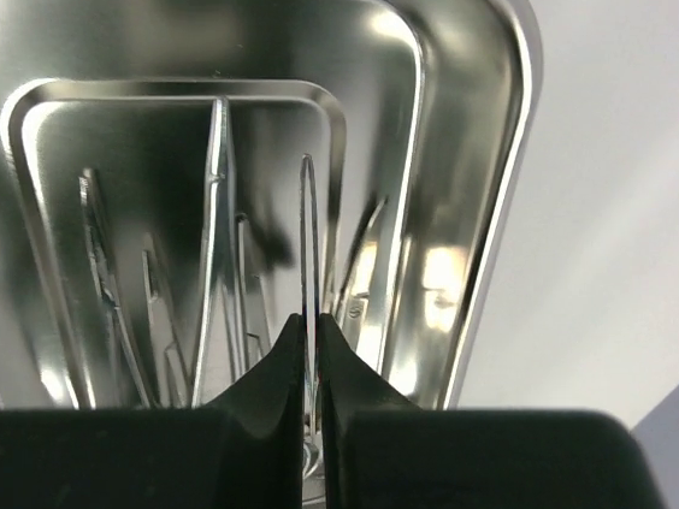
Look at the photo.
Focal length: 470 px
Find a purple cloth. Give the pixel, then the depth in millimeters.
I can't answer that: there isn't a purple cloth in the photo.

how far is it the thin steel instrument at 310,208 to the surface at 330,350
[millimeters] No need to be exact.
Approx. 62 mm

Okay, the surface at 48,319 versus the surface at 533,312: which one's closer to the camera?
The surface at 48,319

